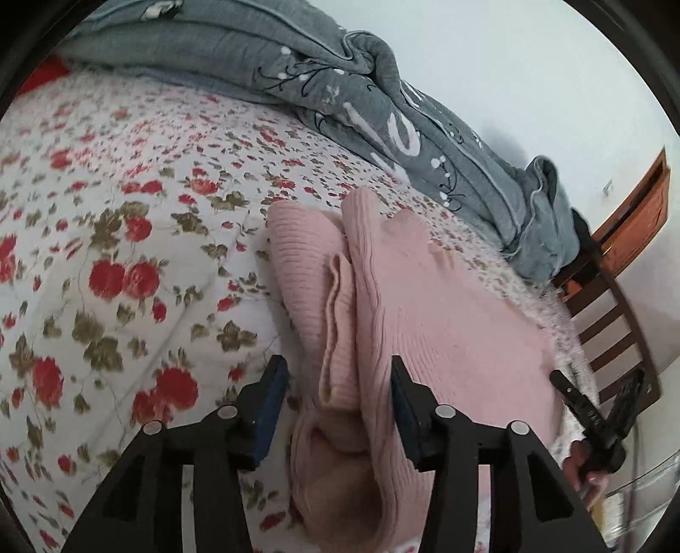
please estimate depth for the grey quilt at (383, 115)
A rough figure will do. 37 cm
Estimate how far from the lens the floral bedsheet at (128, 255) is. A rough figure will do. 11 cm
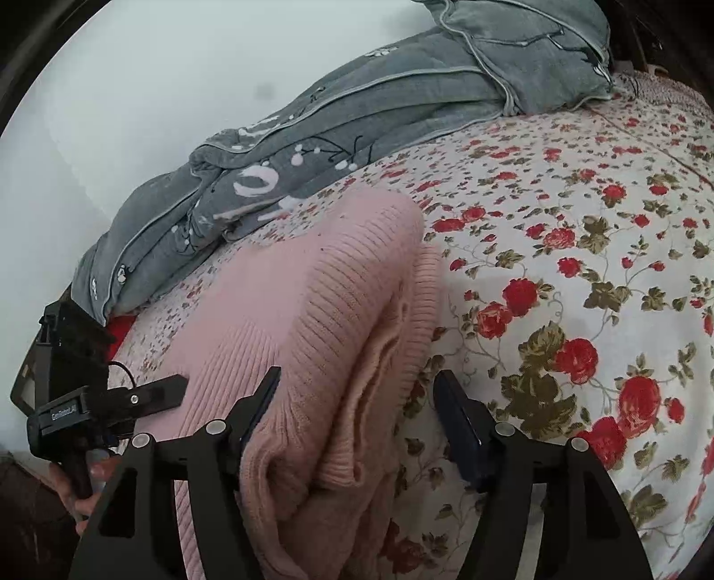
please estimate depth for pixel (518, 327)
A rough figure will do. 10 cm
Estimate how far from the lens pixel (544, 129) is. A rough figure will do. 24 cm
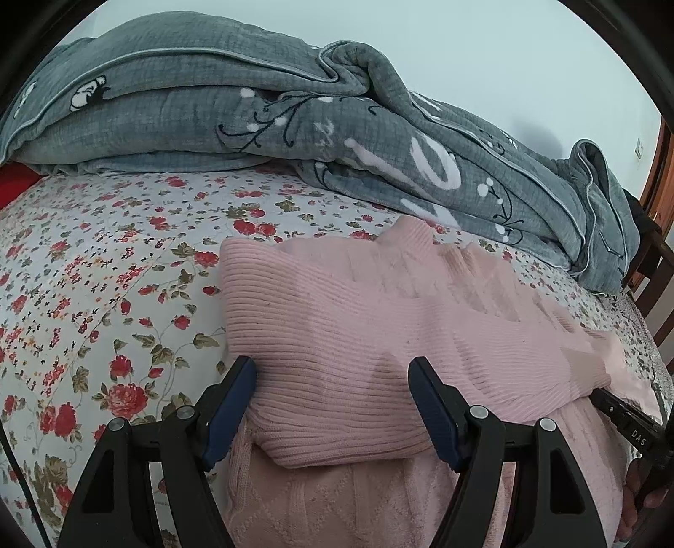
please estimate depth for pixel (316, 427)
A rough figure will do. 10 cm
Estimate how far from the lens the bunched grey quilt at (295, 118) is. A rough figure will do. 26 cm
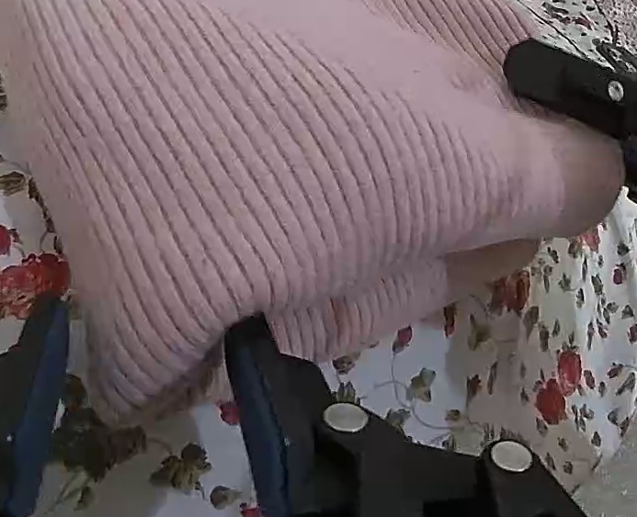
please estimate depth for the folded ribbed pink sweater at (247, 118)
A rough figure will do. 12 cm
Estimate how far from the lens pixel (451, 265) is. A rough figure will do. 17 cm
